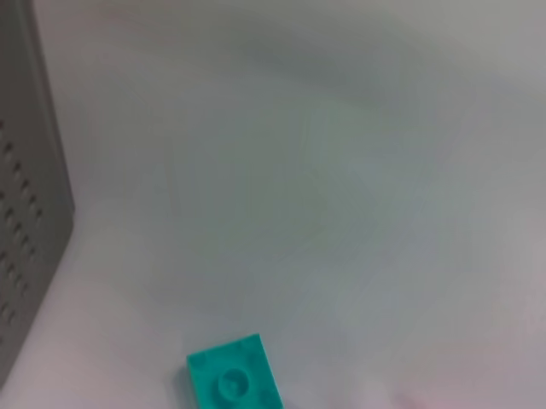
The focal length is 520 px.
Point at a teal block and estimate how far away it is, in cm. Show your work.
Position in the image: (235, 380)
Edge pixels: (194, 395), (271, 370)
Apparent span = sqrt((271 - 194)**2 + (395 - 370)**2) = 81 px
Physical span ~ 3.2 cm
Distance = focal length * physical span / apparent span = 520 * 3.2 / 81 = 20.5 cm
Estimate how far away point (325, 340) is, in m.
0.236
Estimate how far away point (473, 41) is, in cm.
34.3
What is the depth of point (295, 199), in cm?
26.5
